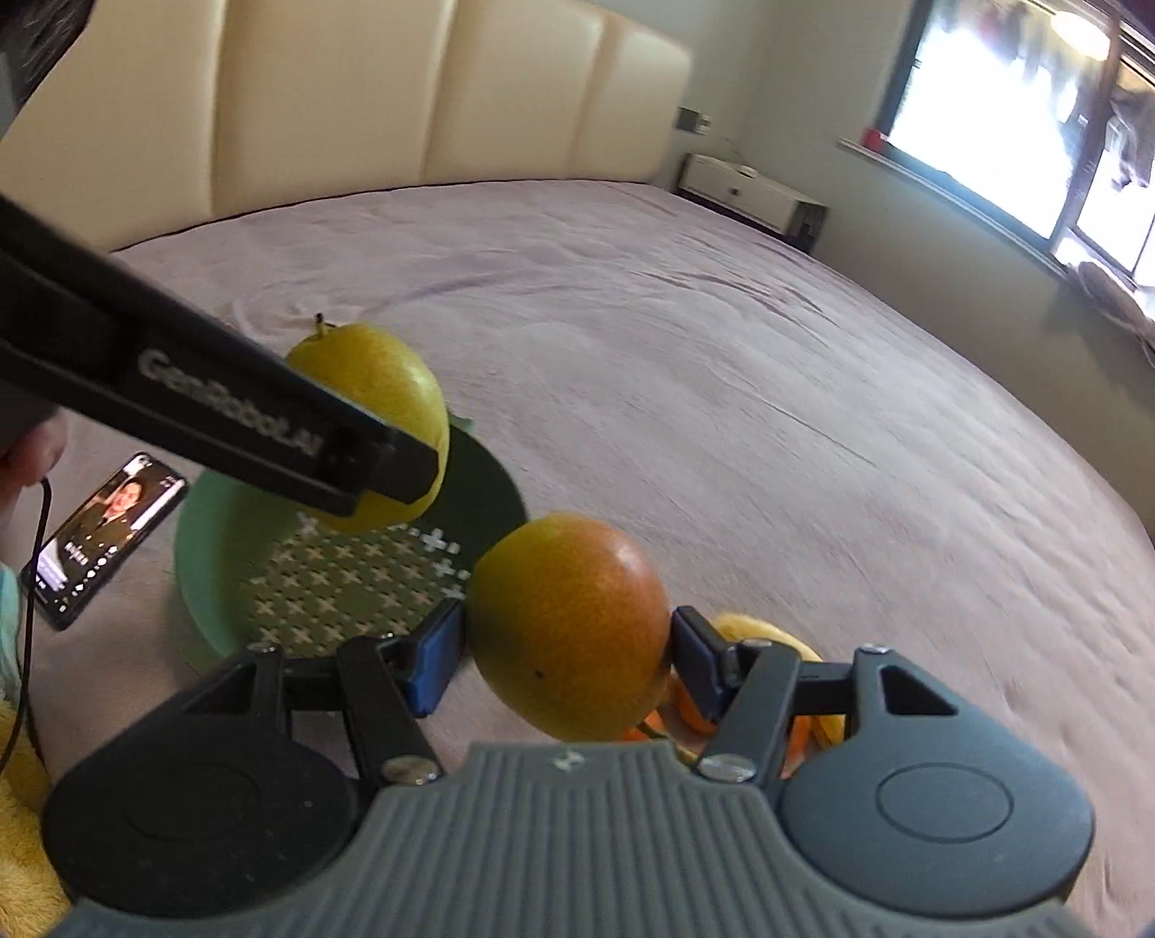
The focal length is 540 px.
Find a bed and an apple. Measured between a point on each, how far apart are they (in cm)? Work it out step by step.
Bed: at (722, 361), depth ≈ 67.9 cm
Apple: at (571, 625), depth ≈ 12.1 cm
Offset in the image plane ≈ 27.9 cm
Depth offset = 67.9 - 12.1 = 55.8 cm
Total distance = √(offset in the image plane² + depth offset²) = √(27.9² + 55.8²) = 62.4 cm
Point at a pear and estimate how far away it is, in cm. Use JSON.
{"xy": [388, 375], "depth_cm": 15.2}
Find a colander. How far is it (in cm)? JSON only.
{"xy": [217, 549], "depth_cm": 26.9}
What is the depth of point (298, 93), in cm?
67.3
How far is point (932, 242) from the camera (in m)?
1.600
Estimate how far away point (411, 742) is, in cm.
6.3
